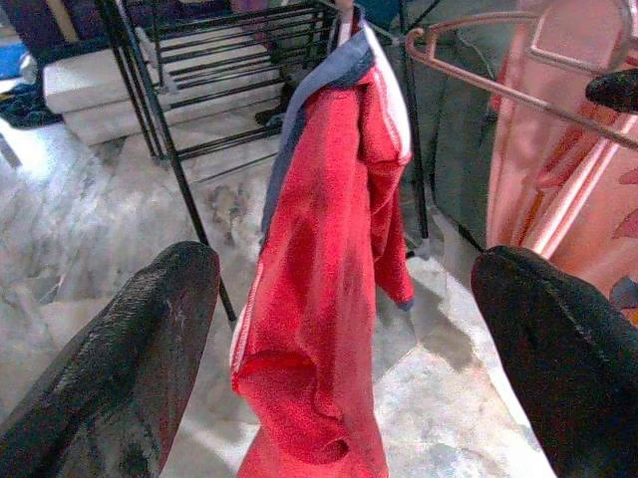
Point x=10, y=274 is how far from the camera (cm)?
102.2

Point x=455, y=311 or point x=291, y=439: which one is nearer the camera?
point x=291, y=439

is the camera less than 16 cm away from point x=206, y=306
Write 1 for yes and 0 for no.
1

